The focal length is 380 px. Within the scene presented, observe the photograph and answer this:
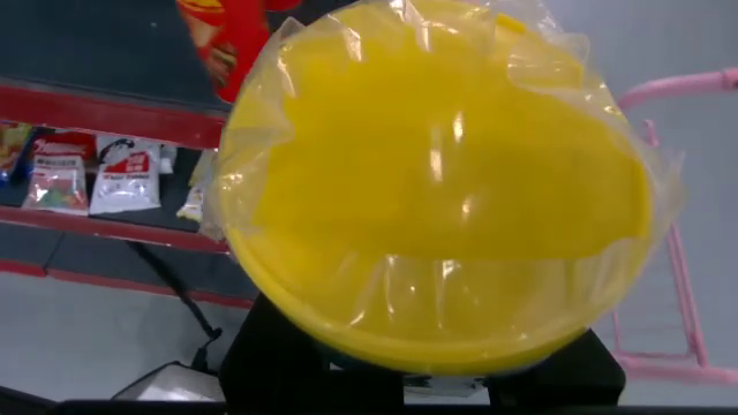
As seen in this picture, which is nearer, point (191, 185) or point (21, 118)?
point (21, 118)

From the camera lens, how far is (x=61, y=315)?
1142 millimetres

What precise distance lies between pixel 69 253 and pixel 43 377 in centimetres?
35.7

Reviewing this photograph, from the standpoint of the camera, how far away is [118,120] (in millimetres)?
387

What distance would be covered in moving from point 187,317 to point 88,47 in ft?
3.04

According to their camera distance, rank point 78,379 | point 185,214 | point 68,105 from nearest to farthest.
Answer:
point 68,105, point 185,214, point 78,379

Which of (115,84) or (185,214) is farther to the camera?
(185,214)

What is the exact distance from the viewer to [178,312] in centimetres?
114.6

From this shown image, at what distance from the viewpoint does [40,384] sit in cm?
108.6

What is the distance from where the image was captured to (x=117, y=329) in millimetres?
1131

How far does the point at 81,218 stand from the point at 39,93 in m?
0.48

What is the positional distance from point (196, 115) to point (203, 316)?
92.1cm

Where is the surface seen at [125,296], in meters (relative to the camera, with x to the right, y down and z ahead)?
(-0.742, 0.271, 1.160)

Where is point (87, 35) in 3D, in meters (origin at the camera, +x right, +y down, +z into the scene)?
(-0.304, -0.189, 0.410)

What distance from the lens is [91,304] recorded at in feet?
3.78

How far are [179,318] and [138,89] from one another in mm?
946

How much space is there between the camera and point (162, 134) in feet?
1.28

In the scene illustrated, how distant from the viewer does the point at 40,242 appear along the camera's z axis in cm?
113.3

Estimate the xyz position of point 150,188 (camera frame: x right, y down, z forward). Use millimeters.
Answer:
(-438, -41, 764)

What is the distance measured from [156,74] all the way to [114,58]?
0.170 feet

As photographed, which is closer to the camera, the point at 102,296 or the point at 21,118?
the point at 21,118

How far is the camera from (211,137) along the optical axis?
390 millimetres

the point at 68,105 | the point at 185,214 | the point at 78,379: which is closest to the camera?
the point at 68,105
